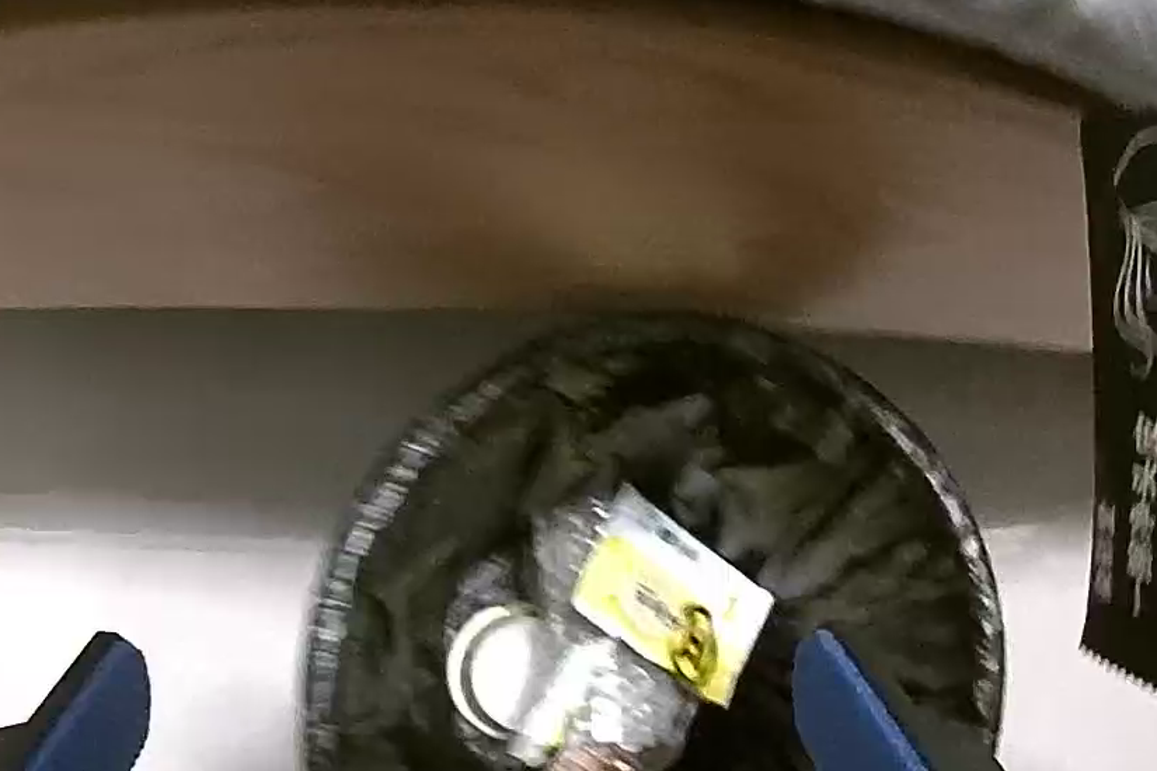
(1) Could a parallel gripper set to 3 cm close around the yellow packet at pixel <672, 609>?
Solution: no
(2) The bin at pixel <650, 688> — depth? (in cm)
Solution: 41.7 cm
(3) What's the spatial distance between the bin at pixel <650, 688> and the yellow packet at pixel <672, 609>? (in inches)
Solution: 1.7 in
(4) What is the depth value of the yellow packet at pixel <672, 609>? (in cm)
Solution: 41.5 cm
